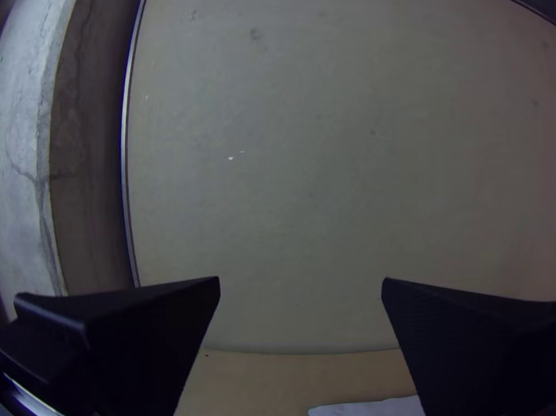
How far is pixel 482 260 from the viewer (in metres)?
0.553

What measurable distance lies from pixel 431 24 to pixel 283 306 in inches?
31.48

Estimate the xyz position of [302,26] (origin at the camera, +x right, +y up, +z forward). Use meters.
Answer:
(0.048, 0.420, 0.532)

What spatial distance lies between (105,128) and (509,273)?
1136 mm

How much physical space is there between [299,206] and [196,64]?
1.352 feet

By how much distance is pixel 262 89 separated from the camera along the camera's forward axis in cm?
56.0

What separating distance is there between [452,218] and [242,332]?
58.1cm

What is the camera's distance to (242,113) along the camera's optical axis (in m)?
0.571

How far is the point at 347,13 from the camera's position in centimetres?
51.6

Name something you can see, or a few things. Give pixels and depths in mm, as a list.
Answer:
- t-shirt [369, 412]: 358 mm

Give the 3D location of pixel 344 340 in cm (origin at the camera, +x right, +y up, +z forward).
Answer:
(15.8, -32.8, 61.1)

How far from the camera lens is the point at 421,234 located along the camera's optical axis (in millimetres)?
564

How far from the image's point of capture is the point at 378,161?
1.826 ft

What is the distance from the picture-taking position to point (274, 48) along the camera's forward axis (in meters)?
0.545

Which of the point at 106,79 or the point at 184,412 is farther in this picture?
the point at 106,79

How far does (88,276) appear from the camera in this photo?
1.685ft
